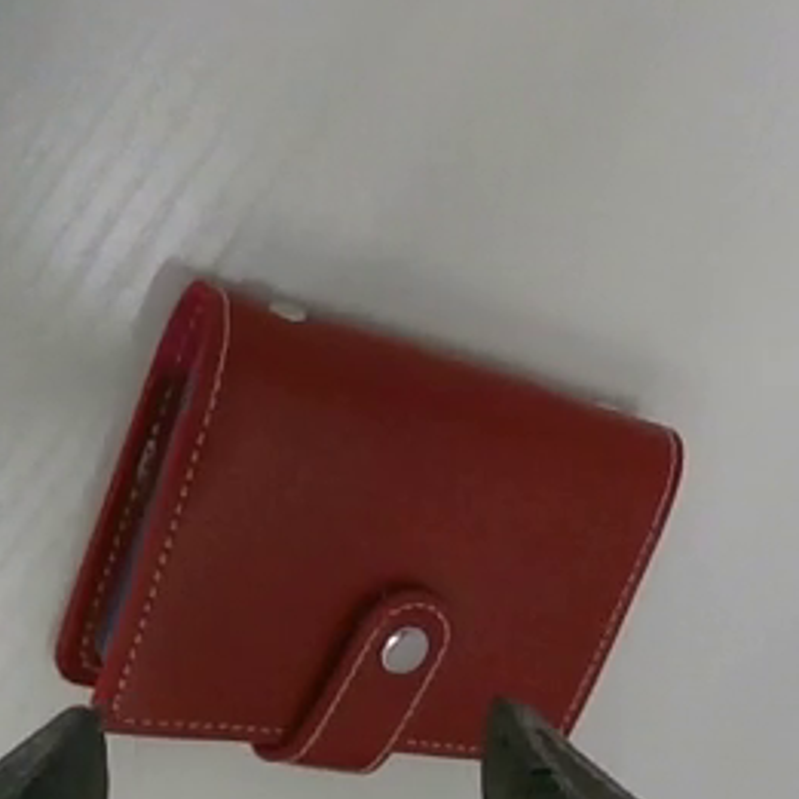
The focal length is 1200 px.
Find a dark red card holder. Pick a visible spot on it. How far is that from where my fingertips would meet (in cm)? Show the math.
Where the fingertips would meet: pixel (297, 730), depth ≈ 14.9 cm
Dark red card holder: pixel (365, 534), depth ≈ 20.9 cm
Ahead = object depth - fingertip depth = 20.9 - 14.9 = 6.0 cm
Right of the fingertips ≈ 1.0 cm
Down from the fingertips ≈ -2.6 cm
Straight-line distance = sqrt(ahead^2 + right^2 + down^2) = sqrt(6.0^2 + 1.0^2 + (-2.6)^2) = 6.6 cm
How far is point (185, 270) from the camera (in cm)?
19.4
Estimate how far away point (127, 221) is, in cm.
18.7
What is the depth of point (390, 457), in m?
0.206
